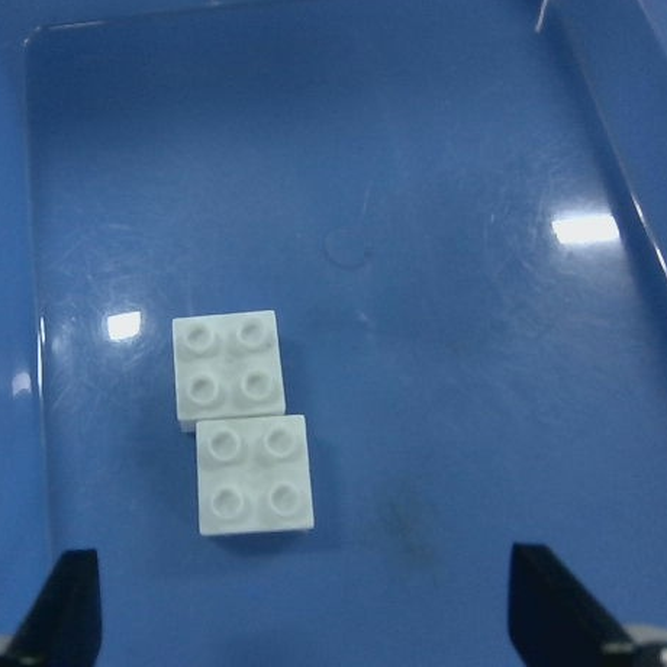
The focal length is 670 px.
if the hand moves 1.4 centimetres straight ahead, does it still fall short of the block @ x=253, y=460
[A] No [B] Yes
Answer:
B
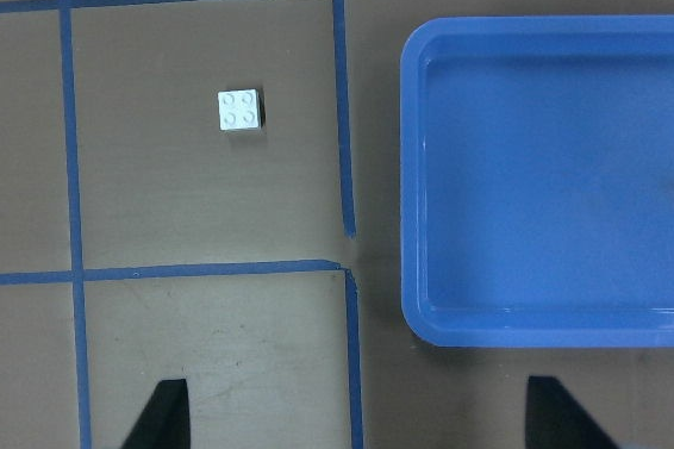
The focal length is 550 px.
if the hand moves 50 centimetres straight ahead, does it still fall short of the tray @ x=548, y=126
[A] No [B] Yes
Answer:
A
